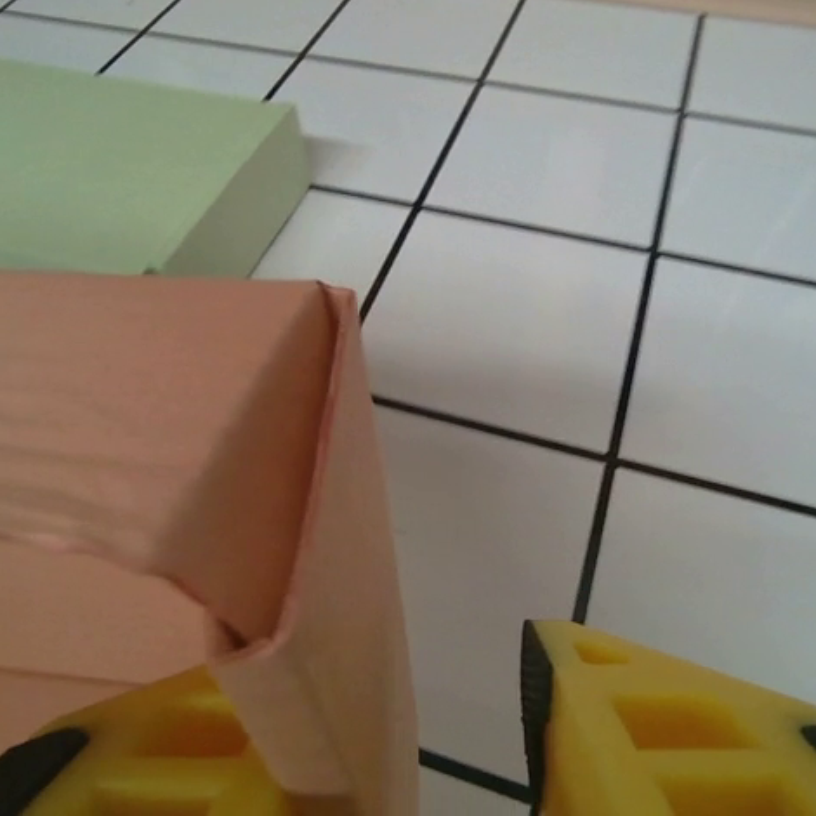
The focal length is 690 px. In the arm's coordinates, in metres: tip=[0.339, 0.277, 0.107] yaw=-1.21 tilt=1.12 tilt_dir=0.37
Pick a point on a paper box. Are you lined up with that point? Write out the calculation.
Paper box: at (28, 165)
Where the gripper would land if lowered vertically: (453, 780)
Gap right in the image ≈ -0.149 m
Gap up in the image ≈ 0.196 m
Image right, in the arm's axes = (cos(yaw), sin(yaw)) = (cos(-1.21), sin(-1.21)) = (0.353, -0.936)
Image up, in the arm's axes = (-sin(yaw), cos(yaw)) = (0.936, 0.353)
Move = gap right · image right + gap up · image up = -0.149 · (0.353, -0.936) + 0.196 · (0.936, 0.353) = (0.131, 0.209) m
Target = tip + move = (0.339, 0.277) + (0.131, 0.209) = (0.470, 0.486) m
Distance to move = √(0.131² + 0.209²) = 0.247 m
Lined up (within 0.02 m)? 0.247 ≥ 0.02, so no
